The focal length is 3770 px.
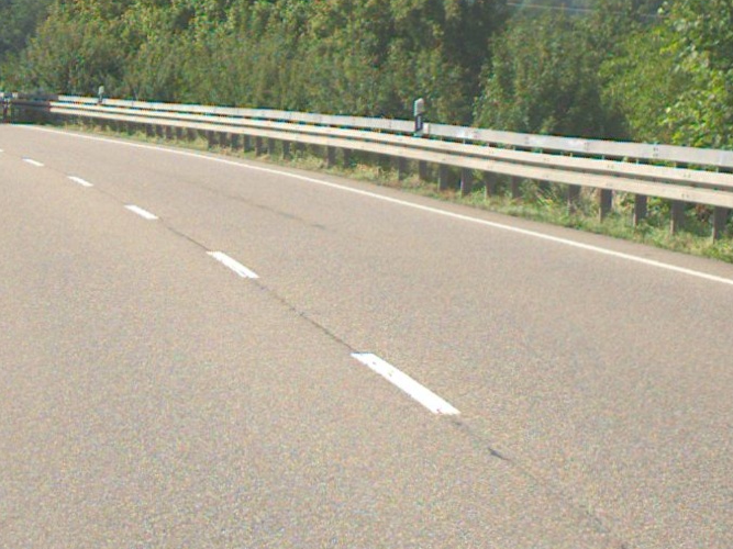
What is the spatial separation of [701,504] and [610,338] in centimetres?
861

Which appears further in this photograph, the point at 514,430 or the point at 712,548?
the point at 514,430

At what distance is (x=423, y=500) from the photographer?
1362 cm

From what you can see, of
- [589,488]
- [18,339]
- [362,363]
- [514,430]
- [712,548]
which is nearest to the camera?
[712,548]

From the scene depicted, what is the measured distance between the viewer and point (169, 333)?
22.3 m

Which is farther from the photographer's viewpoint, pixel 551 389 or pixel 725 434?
pixel 551 389

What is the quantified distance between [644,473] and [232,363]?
5.48 meters

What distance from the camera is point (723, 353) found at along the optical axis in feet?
69.2

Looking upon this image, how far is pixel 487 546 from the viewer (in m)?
12.4

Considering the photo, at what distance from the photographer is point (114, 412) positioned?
17034 mm

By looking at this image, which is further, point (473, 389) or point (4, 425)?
point (473, 389)

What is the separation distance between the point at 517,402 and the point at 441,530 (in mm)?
4979

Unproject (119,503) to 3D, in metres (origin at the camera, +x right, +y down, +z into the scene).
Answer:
(-0.88, 0.82, 13.48)

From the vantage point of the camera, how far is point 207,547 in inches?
481

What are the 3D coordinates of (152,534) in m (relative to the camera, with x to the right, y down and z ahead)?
(-0.72, 0.86, 12.60)

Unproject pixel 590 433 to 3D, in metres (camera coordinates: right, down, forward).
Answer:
(0.96, 0.67, 16.26)

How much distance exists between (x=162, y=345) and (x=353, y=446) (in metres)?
5.80

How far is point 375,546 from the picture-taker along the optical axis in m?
12.3

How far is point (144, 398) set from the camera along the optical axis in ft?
58.3

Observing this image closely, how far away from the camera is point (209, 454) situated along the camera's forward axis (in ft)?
49.9

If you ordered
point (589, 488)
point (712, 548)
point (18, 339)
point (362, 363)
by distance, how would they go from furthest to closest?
point (18, 339), point (362, 363), point (589, 488), point (712, 548)

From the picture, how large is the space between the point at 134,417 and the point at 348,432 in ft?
3.55

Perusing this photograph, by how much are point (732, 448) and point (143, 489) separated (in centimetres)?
292
